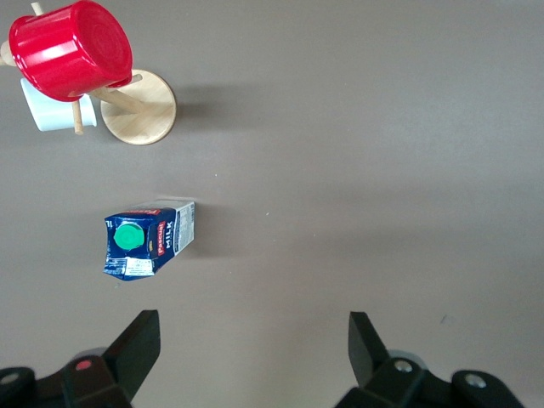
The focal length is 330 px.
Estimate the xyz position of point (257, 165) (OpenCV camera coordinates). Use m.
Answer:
(-0.031, -0.075, 0.585)

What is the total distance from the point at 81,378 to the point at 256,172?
0.503 m

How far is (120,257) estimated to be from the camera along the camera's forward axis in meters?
0.403

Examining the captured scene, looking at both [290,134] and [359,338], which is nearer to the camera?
[359,338]

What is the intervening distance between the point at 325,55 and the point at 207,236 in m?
0.379

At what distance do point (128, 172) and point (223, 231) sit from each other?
198 millimetres

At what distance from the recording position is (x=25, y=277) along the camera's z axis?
601 millimetres

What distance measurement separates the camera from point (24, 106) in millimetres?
560

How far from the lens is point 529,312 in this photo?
0.637 metres

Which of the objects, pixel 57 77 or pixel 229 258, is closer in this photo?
pixel 57 77

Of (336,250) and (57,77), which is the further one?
(336,250)

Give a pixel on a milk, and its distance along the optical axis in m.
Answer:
[146,241], 0.401 m

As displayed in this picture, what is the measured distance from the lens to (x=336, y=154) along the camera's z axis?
587mm

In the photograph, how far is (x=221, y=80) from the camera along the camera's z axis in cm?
56.4

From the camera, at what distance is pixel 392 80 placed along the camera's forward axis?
57.2 cm

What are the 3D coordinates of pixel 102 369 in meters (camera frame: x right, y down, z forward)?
(-0.054, 0.051, 0.103)

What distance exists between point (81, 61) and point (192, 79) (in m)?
0.307

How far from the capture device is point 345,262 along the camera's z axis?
24.16 inches
